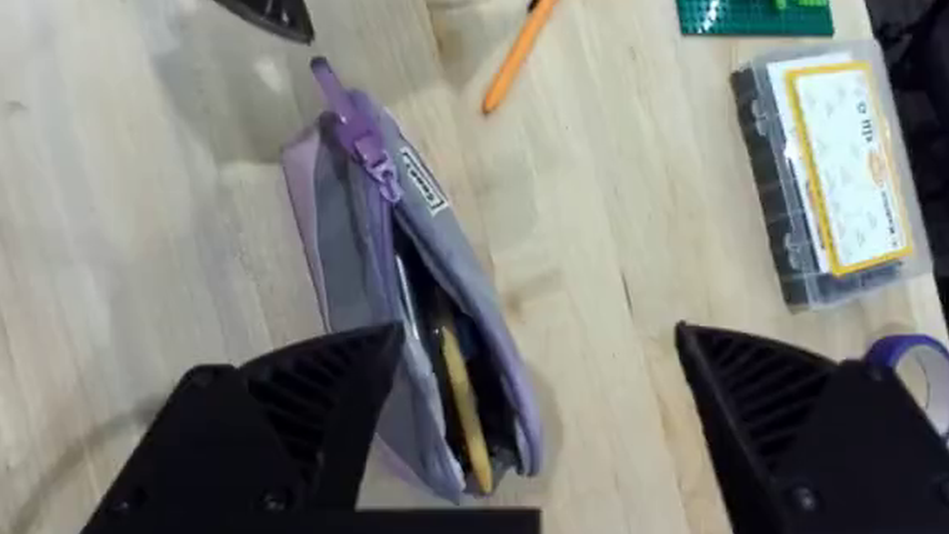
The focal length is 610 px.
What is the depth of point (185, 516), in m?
0.107
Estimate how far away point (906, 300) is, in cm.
53.4
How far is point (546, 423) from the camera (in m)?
0.393
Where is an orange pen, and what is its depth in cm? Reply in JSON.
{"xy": [505, 69], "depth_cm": 39.7}
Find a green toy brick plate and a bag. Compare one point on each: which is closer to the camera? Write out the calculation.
Green toy brick plate: at (738, 17), depth ≈ 48.4 cm
Bag: at (462, 416), depth ≈ 32.9 cm
Depths: 32.9 < 48.4
Closer: bag
